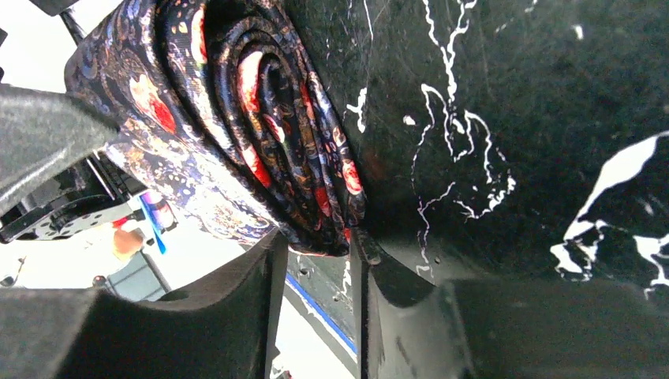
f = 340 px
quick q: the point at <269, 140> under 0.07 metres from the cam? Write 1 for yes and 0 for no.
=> 0
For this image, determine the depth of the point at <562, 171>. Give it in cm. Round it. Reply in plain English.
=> Looking through the camera, the point at <562, 171> is about 7 centimetres away.
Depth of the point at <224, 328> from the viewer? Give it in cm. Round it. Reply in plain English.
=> Looking through the camera, the point at <224, 328> is about 6 centimetres away.
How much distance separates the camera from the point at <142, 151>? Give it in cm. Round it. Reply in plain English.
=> The point at <142, 151> sits 12 centimetres from the camera.
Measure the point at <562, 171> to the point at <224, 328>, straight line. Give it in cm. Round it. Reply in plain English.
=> Taking depth into account, the point at <562, 171> and the point at <224, 328> are 7 centimetres apart.
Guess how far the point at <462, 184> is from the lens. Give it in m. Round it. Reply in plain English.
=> The range from the camera to the point at <462, 184> is 0.09 metres.
